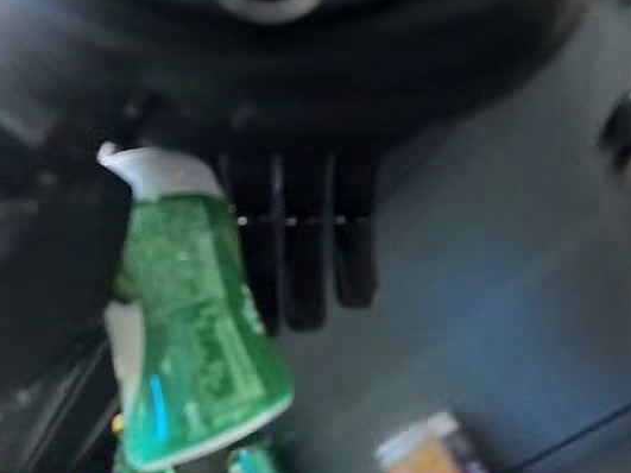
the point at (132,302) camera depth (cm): 6.5
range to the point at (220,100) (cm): 6.6
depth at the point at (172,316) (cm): 6.6
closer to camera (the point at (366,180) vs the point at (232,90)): point at (232,90)
